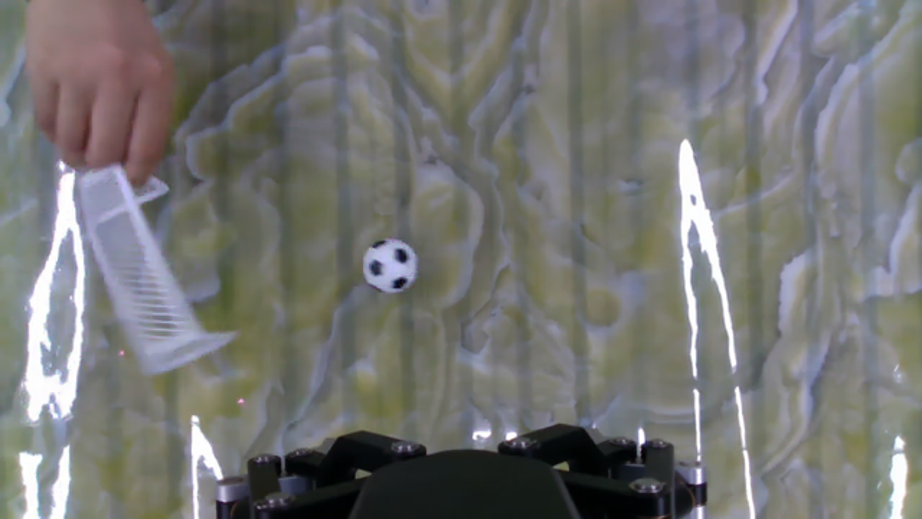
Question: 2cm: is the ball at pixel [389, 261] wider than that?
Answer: Yes

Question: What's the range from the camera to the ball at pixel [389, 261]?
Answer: Approx. 0.417m

